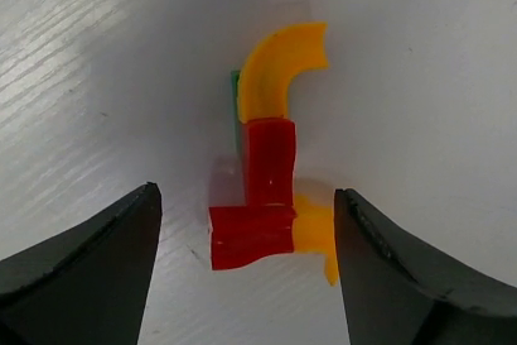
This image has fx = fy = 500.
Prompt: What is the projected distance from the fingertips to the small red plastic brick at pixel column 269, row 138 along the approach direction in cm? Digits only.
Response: 2.4

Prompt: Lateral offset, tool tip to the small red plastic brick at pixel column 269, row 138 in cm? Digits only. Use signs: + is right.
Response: 0.7

